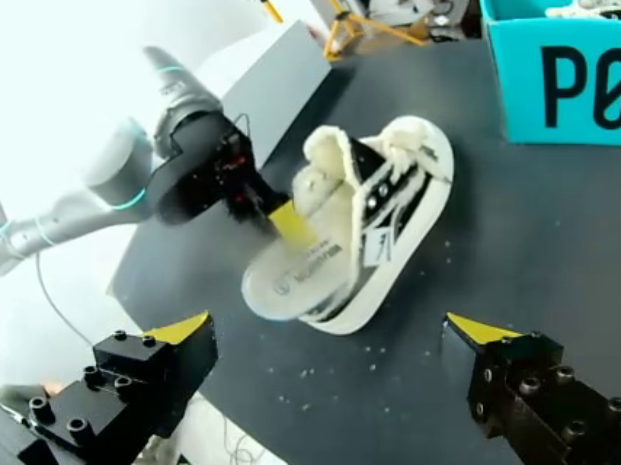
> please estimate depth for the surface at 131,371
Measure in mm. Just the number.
67
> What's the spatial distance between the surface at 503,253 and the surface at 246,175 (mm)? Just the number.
250
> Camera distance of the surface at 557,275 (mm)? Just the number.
204
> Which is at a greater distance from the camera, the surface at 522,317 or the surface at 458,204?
surface at 458,204
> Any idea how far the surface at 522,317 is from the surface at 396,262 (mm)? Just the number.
128
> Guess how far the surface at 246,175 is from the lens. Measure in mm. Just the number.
275
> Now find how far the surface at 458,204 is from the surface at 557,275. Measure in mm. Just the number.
131
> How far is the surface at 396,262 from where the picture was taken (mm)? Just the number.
274
